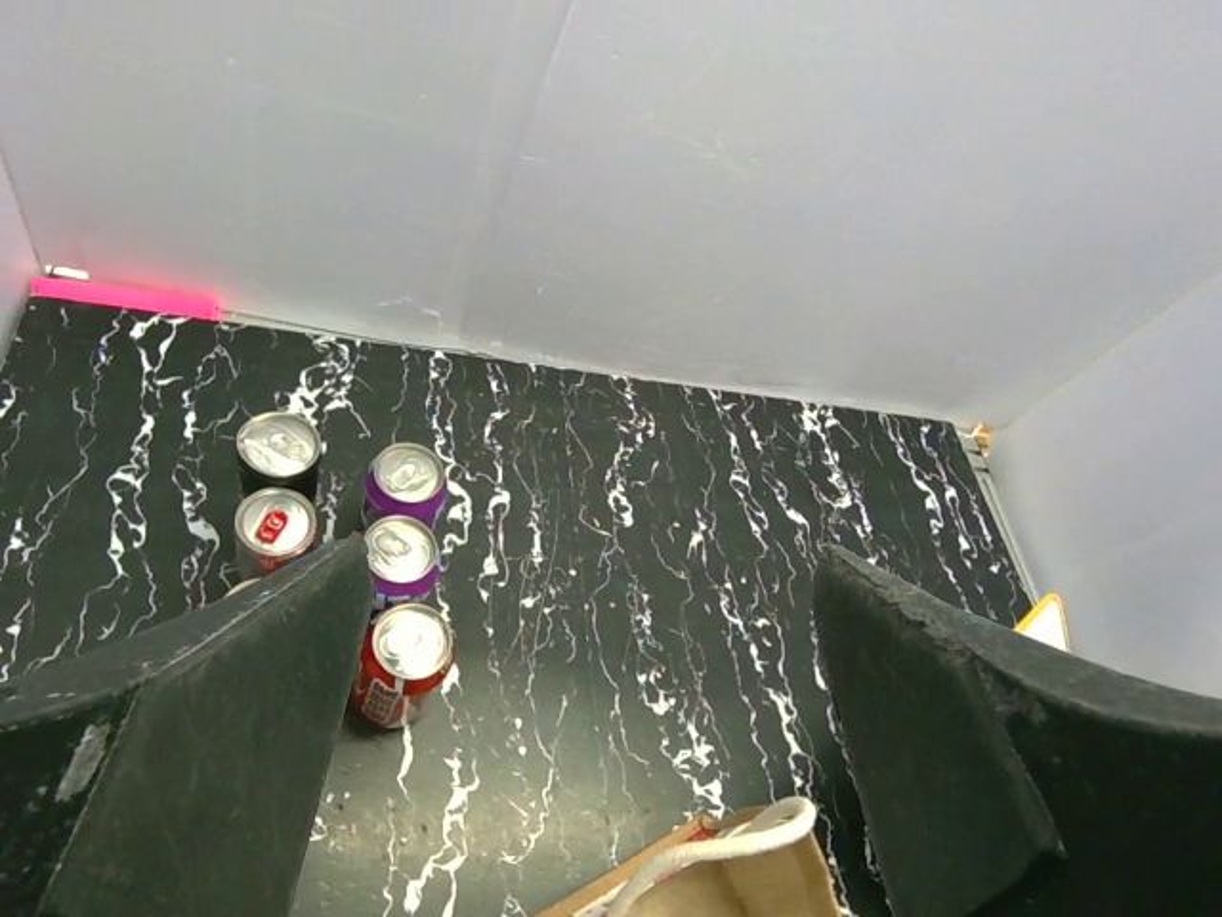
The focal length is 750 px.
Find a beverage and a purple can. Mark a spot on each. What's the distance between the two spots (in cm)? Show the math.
Beverage: pixel (273, 520), depth ~ 50.5 cm
Purple can: pixel (405, 558), depth ~ 54.3 cm
Gap across the image ~ 8.6 cm
Depth gap = 54.3 - 50.5 = 3.8 cm
Straight-line distance = sqrt(gap across the image**2 + depth gap**2) = sqrt(8.6**2 + 3.8**2) = 9.4 cm
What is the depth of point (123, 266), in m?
0.703
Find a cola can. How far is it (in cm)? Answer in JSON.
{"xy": [409, 640], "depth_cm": 51.0}
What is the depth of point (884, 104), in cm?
65.1
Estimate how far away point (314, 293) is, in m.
0.753
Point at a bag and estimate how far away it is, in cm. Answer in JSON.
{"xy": [718, 883], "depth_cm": 59.7}
